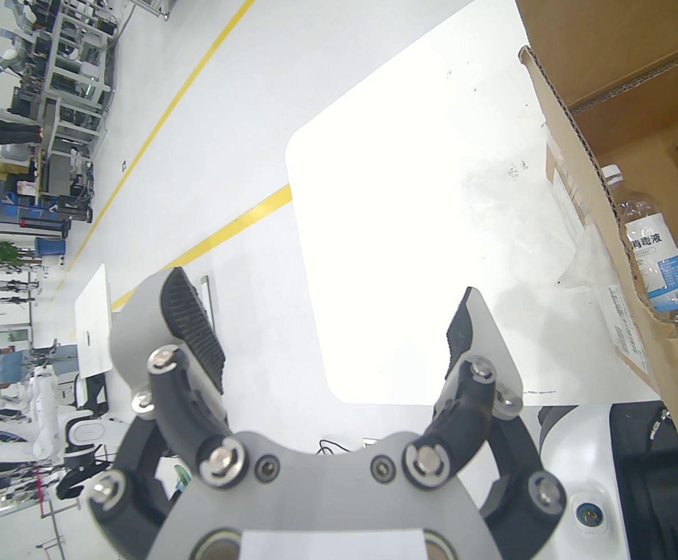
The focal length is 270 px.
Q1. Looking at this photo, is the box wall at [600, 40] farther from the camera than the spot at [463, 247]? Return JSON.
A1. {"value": false}

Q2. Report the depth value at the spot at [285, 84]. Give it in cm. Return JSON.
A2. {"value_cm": 144.9}

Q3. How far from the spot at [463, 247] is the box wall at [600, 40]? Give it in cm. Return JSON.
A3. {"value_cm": 26.9}

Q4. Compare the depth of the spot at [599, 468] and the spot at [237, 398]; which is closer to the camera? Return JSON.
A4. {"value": "spot at [599, 468]"}

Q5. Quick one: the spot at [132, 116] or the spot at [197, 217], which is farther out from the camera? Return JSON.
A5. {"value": "spot at [132, 116]"}

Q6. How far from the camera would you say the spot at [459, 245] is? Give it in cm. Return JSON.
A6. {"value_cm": 41.5}

